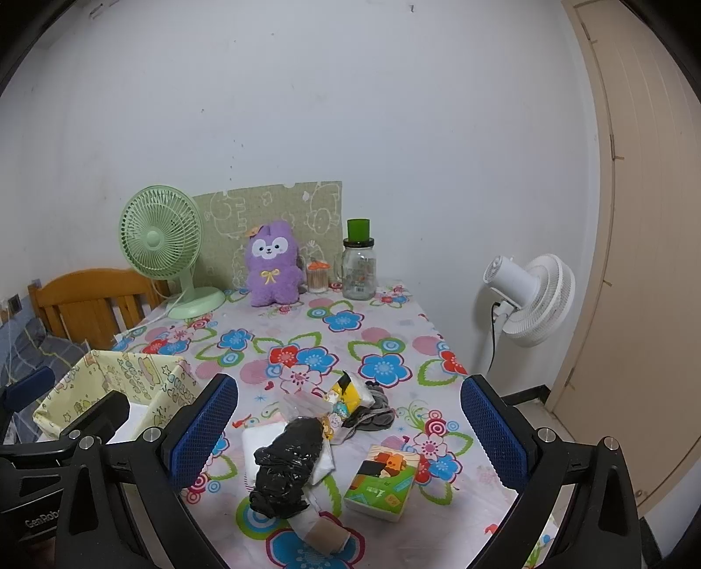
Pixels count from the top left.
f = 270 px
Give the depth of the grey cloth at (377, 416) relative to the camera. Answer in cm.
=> 28.6 cm
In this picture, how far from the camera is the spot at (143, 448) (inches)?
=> 2.1 in
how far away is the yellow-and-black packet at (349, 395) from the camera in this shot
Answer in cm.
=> 26.5 cm
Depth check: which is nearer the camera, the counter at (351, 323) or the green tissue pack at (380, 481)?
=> the green tissue pack
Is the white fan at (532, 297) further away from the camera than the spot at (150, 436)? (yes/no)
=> yes
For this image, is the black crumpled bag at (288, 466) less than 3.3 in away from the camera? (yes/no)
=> no
